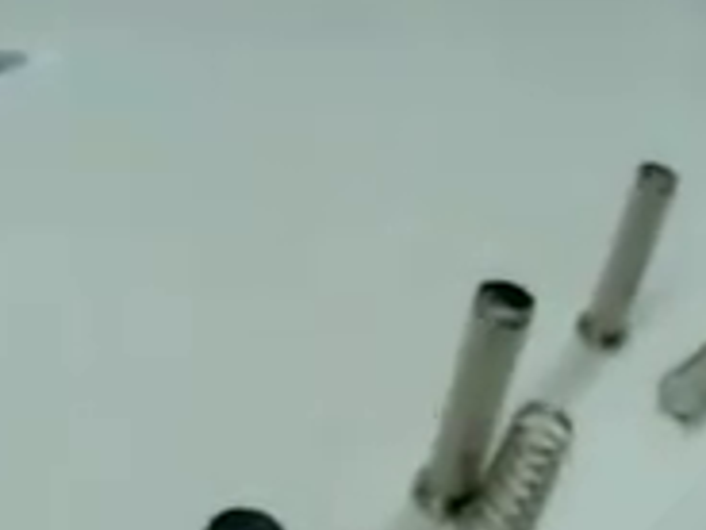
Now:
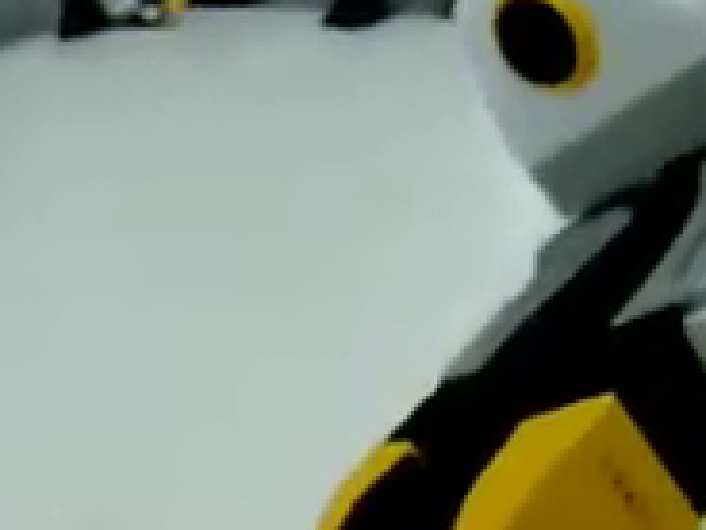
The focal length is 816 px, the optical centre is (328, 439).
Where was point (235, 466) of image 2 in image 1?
out of view
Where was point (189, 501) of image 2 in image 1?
out of view
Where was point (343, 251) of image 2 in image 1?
out of view
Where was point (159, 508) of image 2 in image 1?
out of view
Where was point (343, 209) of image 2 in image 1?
out of view
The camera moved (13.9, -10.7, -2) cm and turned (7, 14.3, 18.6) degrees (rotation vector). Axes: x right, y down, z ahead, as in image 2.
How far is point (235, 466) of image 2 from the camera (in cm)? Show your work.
Match in image 1: out of view, so can't triangulate
Depth ≈ 37.2 cm
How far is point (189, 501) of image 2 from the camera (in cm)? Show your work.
Match in image 1: out of view, so can't triangulate
Depth ≈ 35.1 cm
